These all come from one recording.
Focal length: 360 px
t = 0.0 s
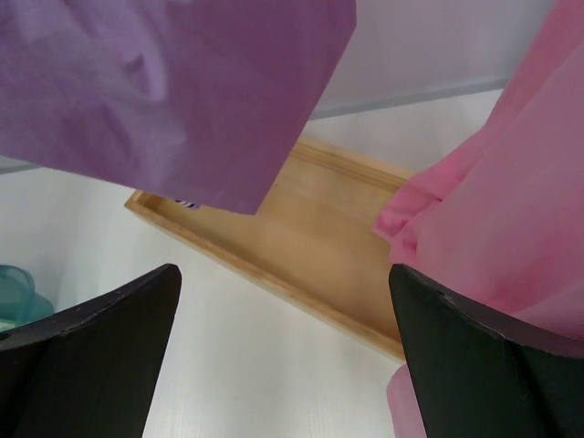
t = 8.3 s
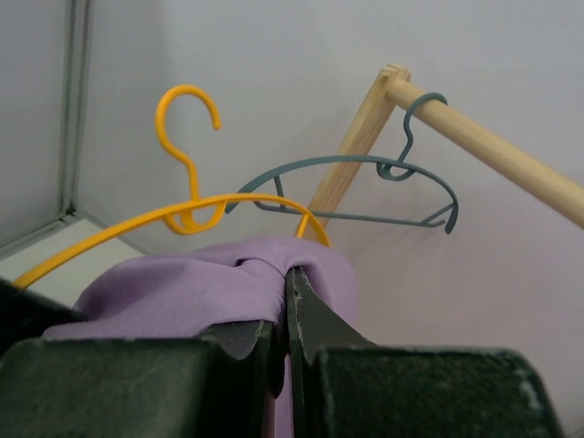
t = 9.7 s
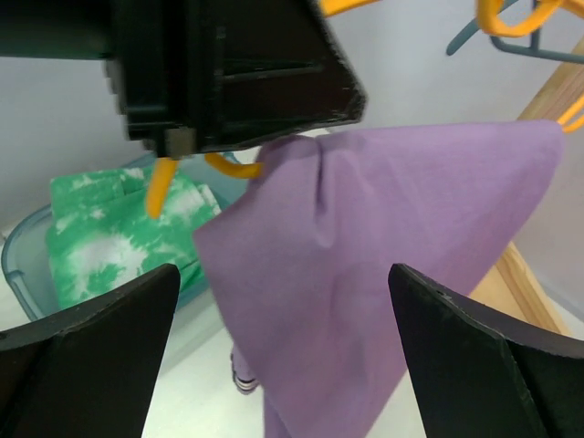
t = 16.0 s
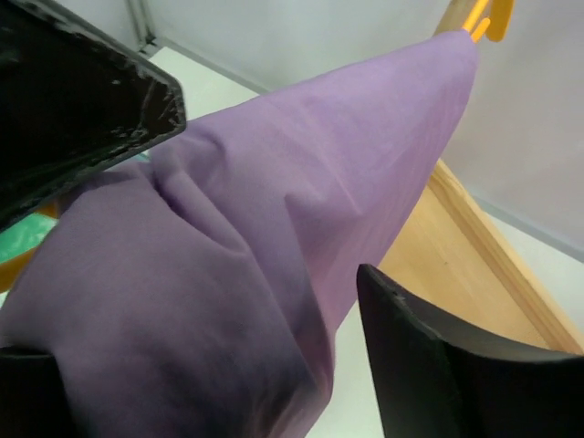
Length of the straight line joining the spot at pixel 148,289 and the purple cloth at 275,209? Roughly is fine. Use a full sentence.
The Euclidean distance from the spot at pixel 148,289 to the purple cloth at 275,209 measures 48 mm.
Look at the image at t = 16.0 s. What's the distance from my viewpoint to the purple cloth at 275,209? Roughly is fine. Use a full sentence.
In camera coordinates, the purple cloth at 275,209 has a depth of 114 mm.
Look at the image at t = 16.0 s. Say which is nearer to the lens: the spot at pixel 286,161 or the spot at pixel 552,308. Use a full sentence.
Between the spot at pixel 552,308 and the spot at pixel 286,161, the nearer to the camera turns out to be the spot at pixel 286,161.
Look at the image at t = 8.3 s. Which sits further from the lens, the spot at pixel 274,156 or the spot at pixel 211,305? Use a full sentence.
Out of the spot at pixel 211,305 and the spot at pixel 274,156, the one further from the camera is the spot at pixel 274,156.
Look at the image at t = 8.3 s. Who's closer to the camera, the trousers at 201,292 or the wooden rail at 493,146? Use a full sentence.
In the depth comparison of the trousers at 201,292 and the wooden rail at 493,146, the closer one is the trousers.
